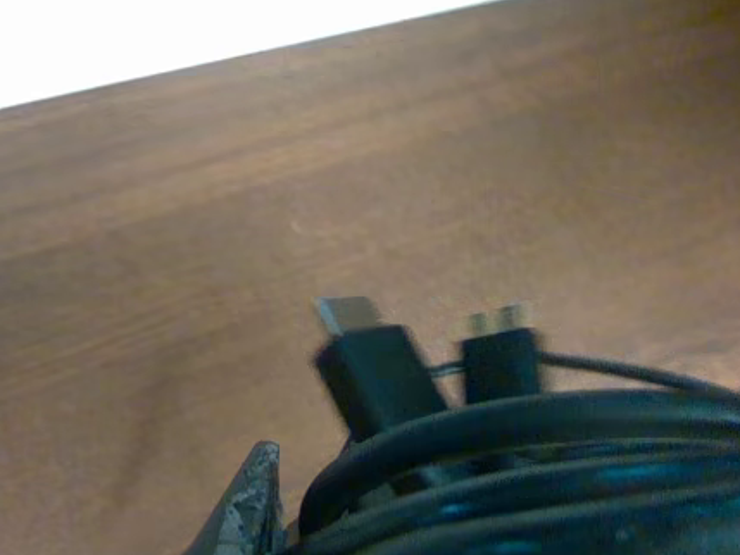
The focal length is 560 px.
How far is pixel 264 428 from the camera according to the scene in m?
0.38

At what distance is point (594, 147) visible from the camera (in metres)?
0.56

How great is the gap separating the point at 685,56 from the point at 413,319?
47.2 cm

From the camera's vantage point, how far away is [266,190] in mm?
464

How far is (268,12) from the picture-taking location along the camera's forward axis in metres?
0.50

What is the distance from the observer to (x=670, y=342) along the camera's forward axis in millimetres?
471

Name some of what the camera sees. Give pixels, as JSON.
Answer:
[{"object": "cables", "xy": [597, 440]}]

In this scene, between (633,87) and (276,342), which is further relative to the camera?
(633,87)

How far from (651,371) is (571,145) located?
0.795 feet

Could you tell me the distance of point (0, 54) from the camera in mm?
412

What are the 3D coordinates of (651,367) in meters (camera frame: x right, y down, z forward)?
(0.217, 0.070, 0.453)

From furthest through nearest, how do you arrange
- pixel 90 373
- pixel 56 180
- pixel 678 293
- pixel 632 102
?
pixel 632 102 → pixel 678 293 → pixel 56 180 → pixel 90 373

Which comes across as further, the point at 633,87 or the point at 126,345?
the point at 633,87

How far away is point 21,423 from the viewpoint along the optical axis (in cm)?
34.6

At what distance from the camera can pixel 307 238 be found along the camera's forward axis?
45.0 cm

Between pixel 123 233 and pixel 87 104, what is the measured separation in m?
0.14

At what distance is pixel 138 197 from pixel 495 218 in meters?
0.30

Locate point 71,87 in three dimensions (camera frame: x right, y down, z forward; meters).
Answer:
(-0.262, -0.168, 0.468)
